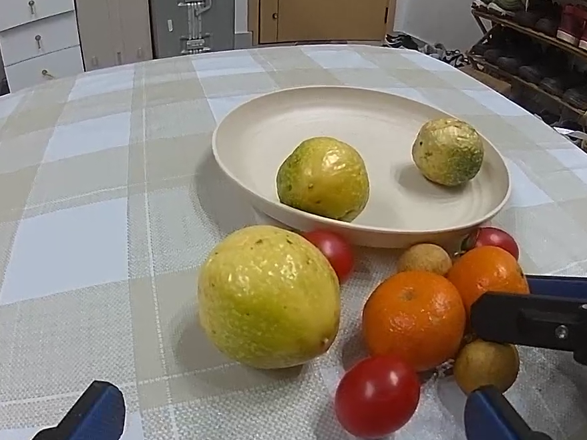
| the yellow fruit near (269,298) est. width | 1.9 inches |
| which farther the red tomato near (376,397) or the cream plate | the cream plate |
